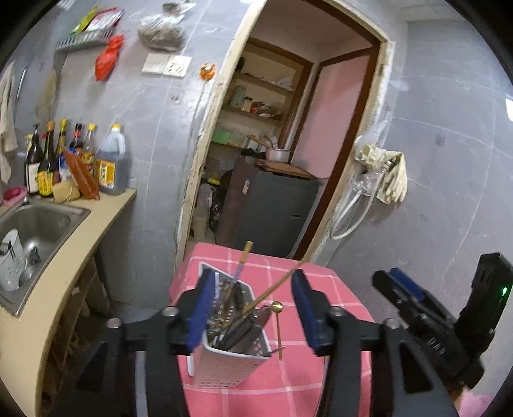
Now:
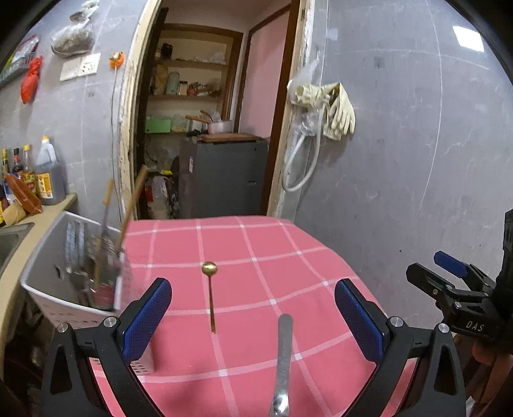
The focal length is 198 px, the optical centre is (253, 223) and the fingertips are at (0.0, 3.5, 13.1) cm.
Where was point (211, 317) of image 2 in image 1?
[279, 348]
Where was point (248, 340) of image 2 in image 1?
[305, 368]
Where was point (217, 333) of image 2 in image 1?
[283, 360]
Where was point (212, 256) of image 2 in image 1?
[278, 295]
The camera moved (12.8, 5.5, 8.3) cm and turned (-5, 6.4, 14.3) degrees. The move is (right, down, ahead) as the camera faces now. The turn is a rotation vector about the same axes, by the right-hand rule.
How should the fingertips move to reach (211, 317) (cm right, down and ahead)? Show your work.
Same point in image 1: (279, 348)
Lens distortion: too large to triangulate
Estimated depth ≈ 26.2 cm
Right of the camera ≈ -6.1 cm
Down from the camera ≈ 13.8 cm
From the fingertips = (right, down, depth) - fingertips = (-6.1, 13.8, 26.2) - (0.0, 3.5, 13.1) = (-6.1, 10.3, 13.1) cm
Would the fingertips close on that exact spot? no
